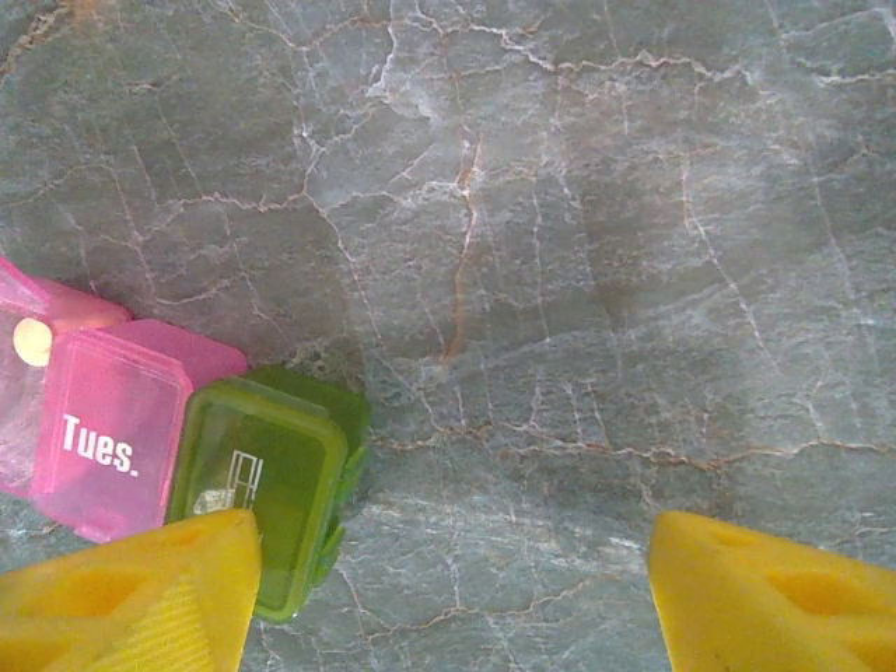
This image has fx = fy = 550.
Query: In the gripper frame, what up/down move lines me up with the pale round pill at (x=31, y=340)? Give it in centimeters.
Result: 2.2 up
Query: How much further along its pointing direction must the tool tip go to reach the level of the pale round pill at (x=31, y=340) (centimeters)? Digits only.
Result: 3.0
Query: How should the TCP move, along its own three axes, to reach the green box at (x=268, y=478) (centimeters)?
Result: 3.2 left, 1.0 up, 0.4 forward
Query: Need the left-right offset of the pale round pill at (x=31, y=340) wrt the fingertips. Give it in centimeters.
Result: 8.6 left
